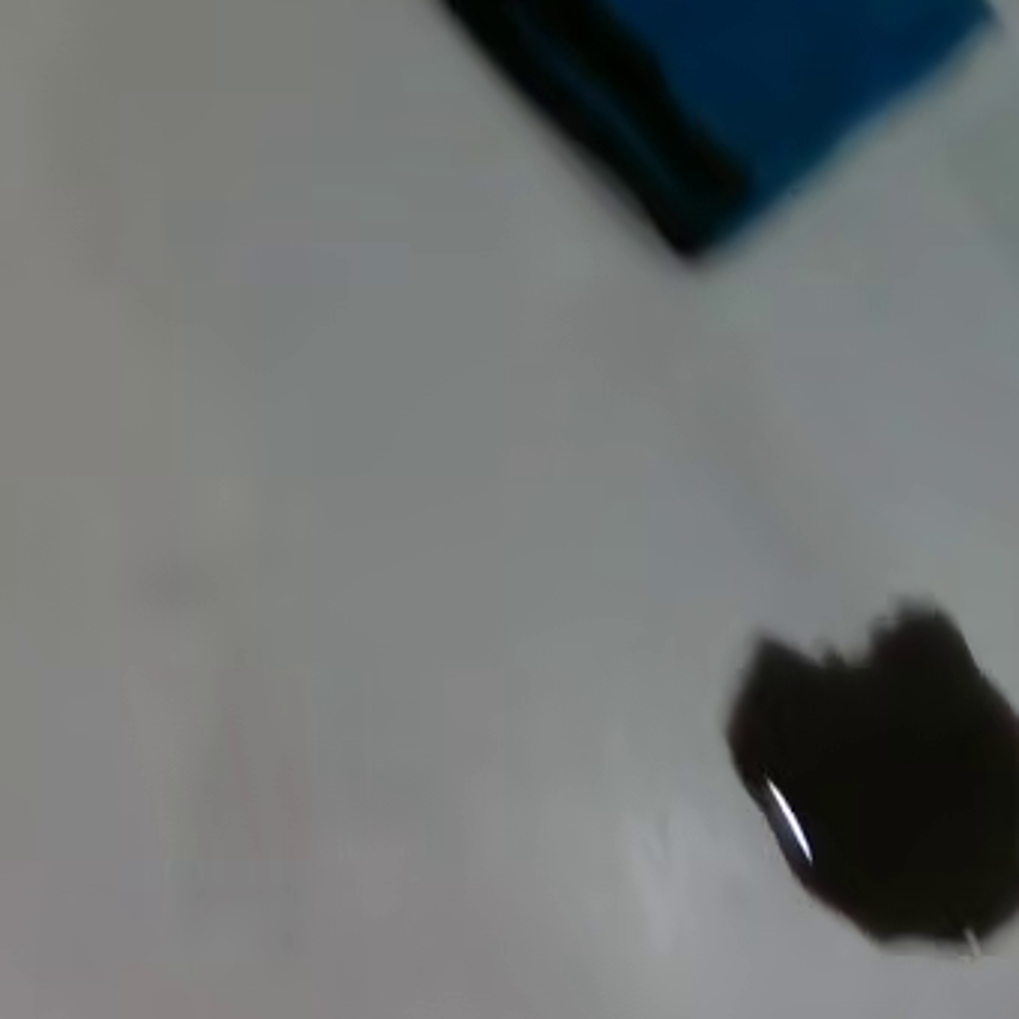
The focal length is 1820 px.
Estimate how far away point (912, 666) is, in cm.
39.4
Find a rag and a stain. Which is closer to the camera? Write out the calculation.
Rag: pixel (732, 22), depth: about 42.8 cm
Stain: pixel (885, 777), depth: about 38.3 cm
Comparison: 38.3 < 42.8
Closer to the camera: stain
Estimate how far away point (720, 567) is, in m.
0.38
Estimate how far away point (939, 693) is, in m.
0.40
